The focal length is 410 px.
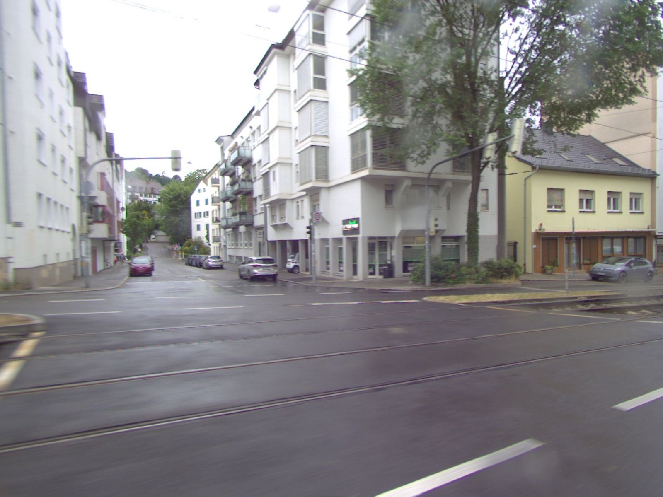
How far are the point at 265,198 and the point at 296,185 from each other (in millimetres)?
7581

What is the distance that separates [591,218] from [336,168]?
800 inches

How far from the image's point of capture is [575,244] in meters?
30.2

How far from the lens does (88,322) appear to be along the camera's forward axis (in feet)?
26.1

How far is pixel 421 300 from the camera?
475 inches

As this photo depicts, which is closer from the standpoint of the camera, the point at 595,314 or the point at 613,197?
the point at 595,314

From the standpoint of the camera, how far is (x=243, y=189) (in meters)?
45.1

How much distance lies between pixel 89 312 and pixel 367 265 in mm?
16809

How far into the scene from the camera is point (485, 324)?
27.1ft

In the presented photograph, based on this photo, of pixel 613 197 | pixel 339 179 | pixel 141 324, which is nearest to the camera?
pixel 141 324

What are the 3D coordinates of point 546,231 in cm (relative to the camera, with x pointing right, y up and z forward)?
(1501, 113, 2847)

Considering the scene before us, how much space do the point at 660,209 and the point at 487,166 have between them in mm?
19045

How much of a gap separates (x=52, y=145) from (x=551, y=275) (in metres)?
29.1

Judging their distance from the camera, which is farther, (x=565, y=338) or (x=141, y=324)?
(x=141, y=324)

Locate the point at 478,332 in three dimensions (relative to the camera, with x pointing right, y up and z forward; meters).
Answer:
(2.69, -1.47, 7.44)

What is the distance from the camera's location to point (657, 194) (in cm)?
3357

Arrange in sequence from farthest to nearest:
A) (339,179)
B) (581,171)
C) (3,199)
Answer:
1. (581,171)
2. (339,179)
3. (3,199)

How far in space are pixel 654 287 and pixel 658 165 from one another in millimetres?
21487

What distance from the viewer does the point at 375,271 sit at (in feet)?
79.5

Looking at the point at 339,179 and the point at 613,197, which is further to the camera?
the point at 613,197

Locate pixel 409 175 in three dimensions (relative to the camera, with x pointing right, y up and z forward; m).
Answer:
(4.36, 3.91, 22.90)

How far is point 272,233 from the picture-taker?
121 ft

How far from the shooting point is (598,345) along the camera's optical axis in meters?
6.44
